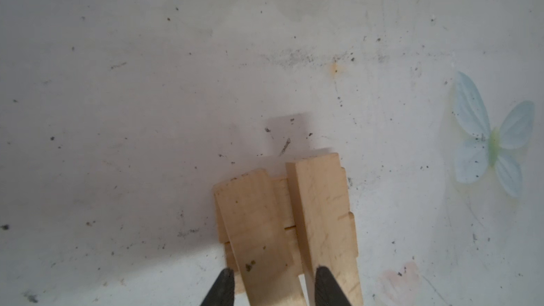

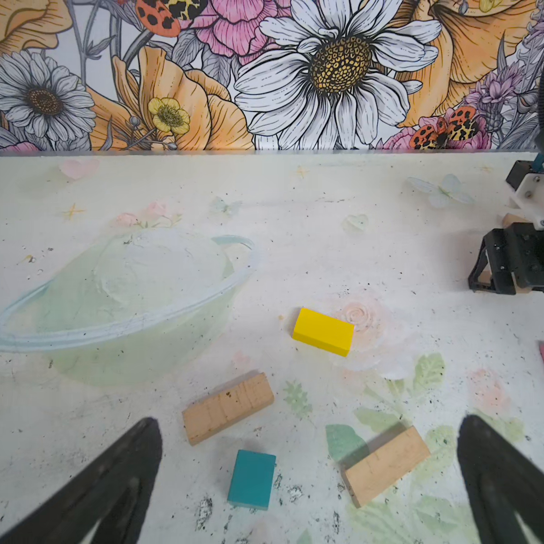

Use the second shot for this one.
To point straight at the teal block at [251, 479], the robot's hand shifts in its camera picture down.
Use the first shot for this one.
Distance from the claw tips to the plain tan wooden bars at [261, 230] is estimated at 2.1 centimeters.
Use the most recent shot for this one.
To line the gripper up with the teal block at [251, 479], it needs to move 4.2 centimeters left.
